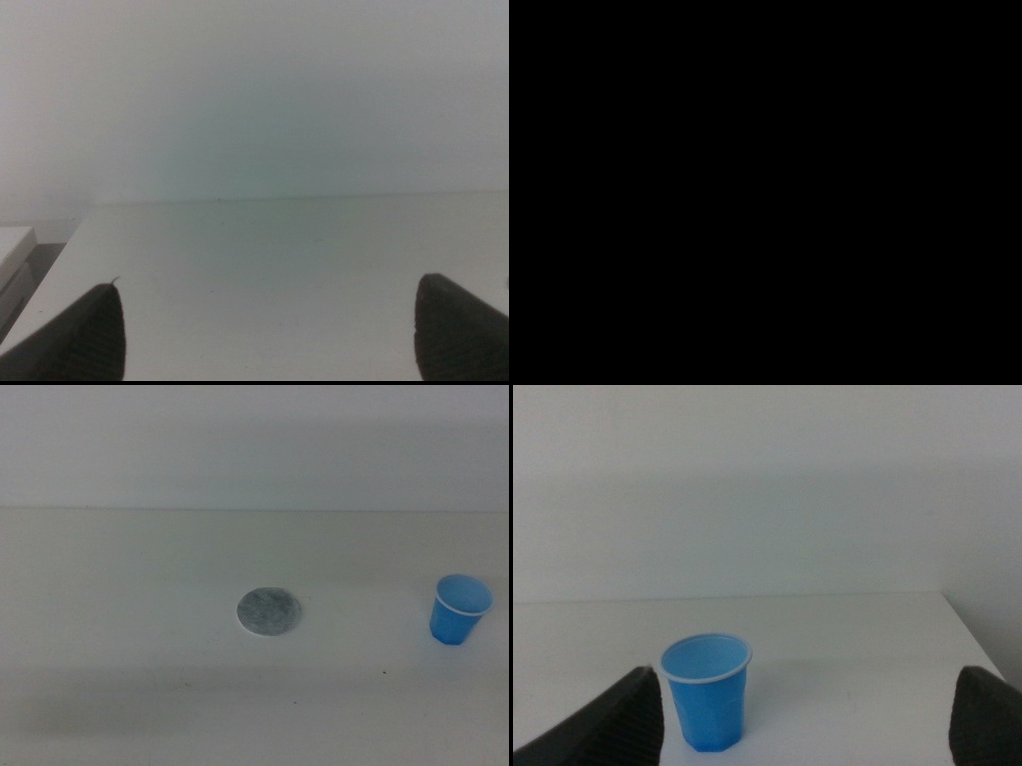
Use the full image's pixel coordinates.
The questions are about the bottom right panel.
Q1. Depth-wise, the cup seen at (x=708, y=692) or the spot at (x=818, y=439): which comes first?
A1. The cup seen at (x=708, y=692).

Q2. Next, the distance between the spot at (x=923, y=585) and the cup seen at (x=708, y=692). I need it in cm.
A2. Roughly 40.1 cm.

Q3. Along the viewing direction, how far away is the spot at (x=923, y=585), in cm?
A3. Roughly 65.0 cm.

Q4. Is it more than 100 cm from the camera to the spot at (x=1021, y=433)? True or false?
A4. False.

Q5. From this vantage point, how far off is the spot at (x=762, y=595), in cm?
A5. Roughly 66.1 cm.

